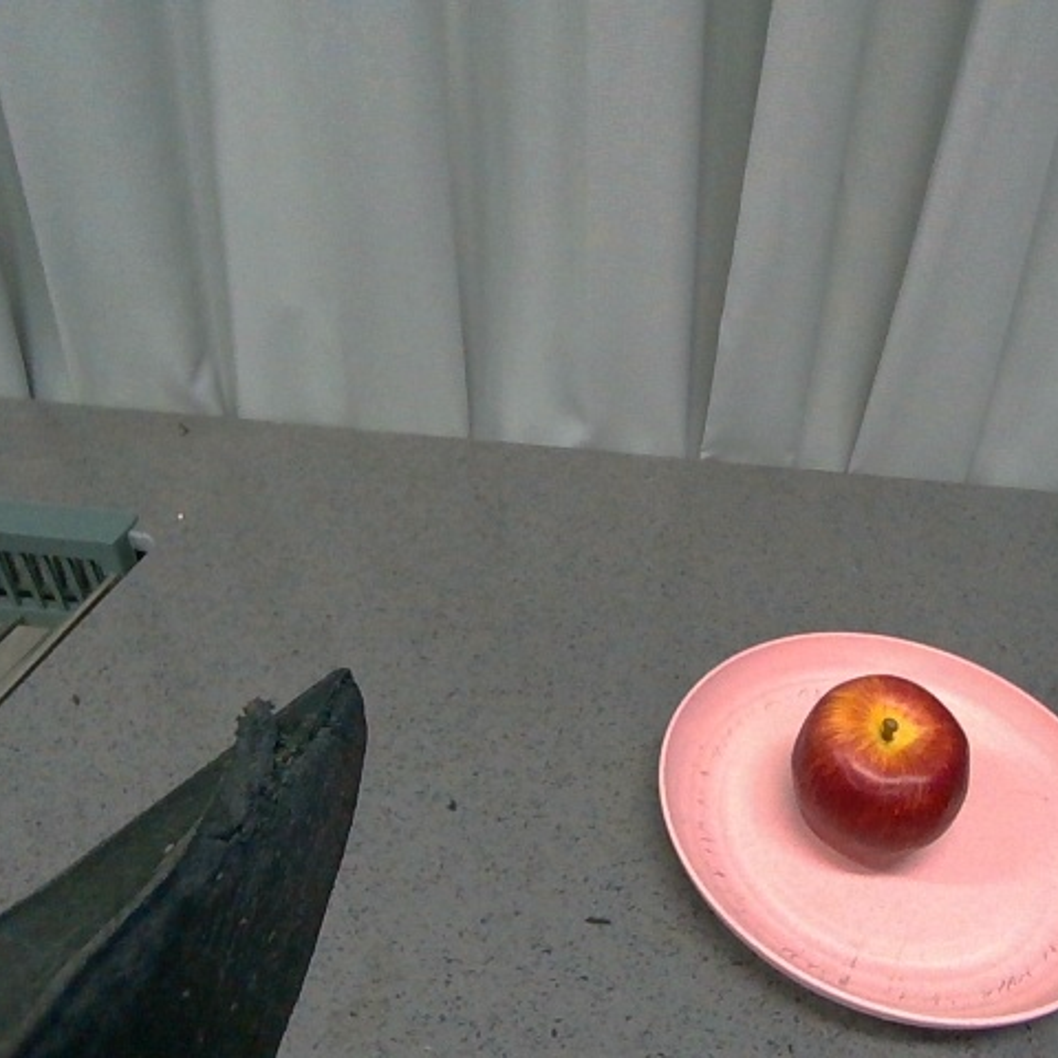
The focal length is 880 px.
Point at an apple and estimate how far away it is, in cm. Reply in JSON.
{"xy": [884, 763], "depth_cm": 37.9}
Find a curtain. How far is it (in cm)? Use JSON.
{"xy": [666, 221], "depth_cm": 63.5}
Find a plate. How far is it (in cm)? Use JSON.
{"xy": [710, 818], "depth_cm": 42.4}
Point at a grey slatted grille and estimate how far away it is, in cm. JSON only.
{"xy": [27, 563], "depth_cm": 61.0}
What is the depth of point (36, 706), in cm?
47.1
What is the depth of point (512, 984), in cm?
35.8
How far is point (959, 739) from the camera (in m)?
0.390
